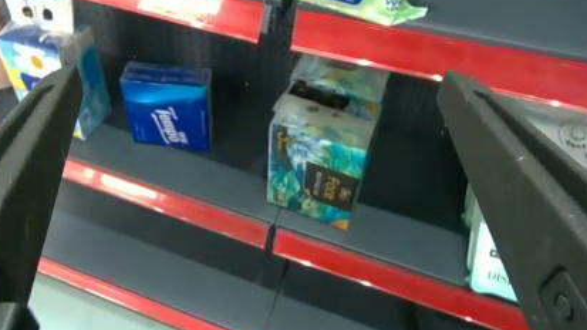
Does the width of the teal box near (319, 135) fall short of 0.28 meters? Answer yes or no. Yes.
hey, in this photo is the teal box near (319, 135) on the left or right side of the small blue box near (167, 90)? Right.
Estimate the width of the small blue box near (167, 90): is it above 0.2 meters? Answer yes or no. No.
